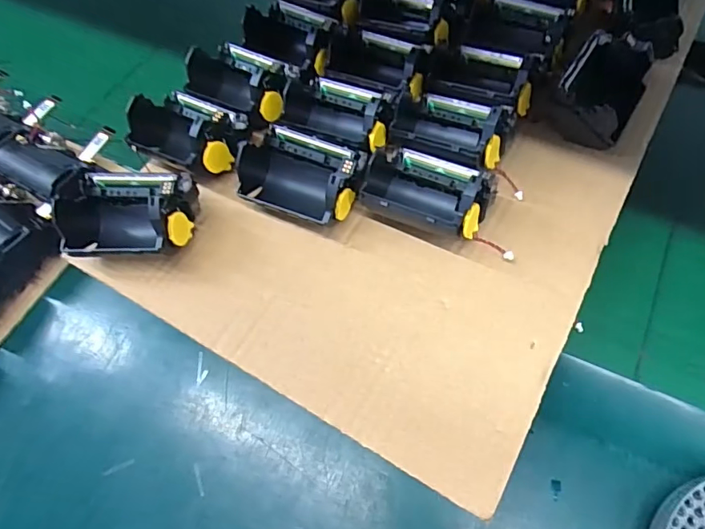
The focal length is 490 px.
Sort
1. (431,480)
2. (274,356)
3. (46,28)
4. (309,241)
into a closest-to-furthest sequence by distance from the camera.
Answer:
(431,480) → (274,356) → (309,241) → (46,28)

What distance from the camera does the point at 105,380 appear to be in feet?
1.096

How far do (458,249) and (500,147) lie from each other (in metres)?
0.073

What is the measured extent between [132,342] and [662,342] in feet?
1.192

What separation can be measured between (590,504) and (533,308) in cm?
11.6

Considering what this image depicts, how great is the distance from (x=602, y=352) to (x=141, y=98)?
0.345 meters

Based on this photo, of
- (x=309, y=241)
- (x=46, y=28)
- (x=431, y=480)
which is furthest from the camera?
(x=46, y=28)

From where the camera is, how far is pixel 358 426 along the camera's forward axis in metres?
0.252

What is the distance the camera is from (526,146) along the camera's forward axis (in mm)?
337

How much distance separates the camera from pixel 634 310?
0.331 m

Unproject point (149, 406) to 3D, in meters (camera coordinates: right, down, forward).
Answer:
(-0.132, 0.092, 0.322)

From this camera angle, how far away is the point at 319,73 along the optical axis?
35.6 centimetres

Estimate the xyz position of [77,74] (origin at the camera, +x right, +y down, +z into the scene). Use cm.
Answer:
(-25.6, -17.7, 46.3)

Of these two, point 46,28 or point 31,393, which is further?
point 46,28

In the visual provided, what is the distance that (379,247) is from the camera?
1.002 feet

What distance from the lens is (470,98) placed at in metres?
0.321

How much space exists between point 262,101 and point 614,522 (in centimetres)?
33.5

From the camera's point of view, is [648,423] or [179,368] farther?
[179,368]

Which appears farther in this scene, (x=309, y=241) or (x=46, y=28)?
(x=46, y=28)

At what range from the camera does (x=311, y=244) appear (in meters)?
0.308

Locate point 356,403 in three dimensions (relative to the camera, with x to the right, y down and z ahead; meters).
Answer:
(0.002, 0.073, 0.258)

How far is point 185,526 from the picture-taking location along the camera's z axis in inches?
11.53

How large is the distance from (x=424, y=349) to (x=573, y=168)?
16.8 cm
